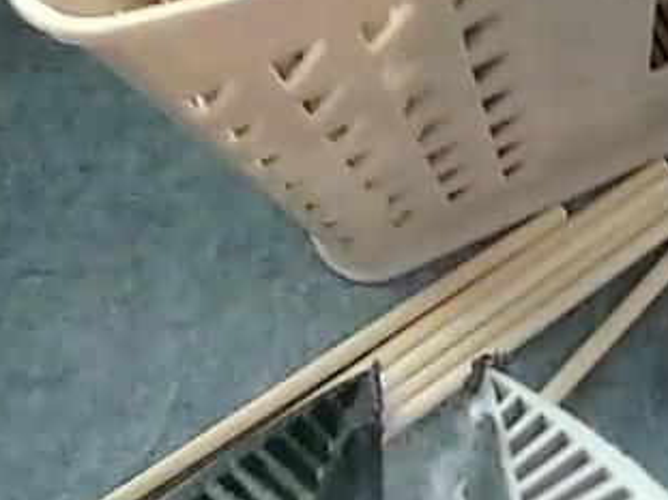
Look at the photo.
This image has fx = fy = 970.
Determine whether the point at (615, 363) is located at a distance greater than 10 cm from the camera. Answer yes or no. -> Yes.
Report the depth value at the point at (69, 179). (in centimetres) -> I'd say 32.5 cm.
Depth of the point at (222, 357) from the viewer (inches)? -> 11.5 in or so.
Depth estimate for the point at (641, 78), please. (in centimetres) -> 21.7 cm from the camera.
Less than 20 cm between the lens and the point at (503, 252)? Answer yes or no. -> No.
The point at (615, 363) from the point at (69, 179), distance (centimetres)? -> Close to 18.3 cm.
